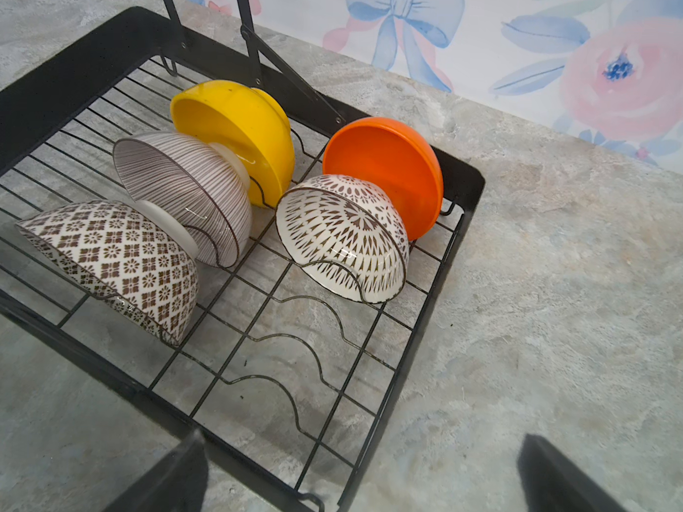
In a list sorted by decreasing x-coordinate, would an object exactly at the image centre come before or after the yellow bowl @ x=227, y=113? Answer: before
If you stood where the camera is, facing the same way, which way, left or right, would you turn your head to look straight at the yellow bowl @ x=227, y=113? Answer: left
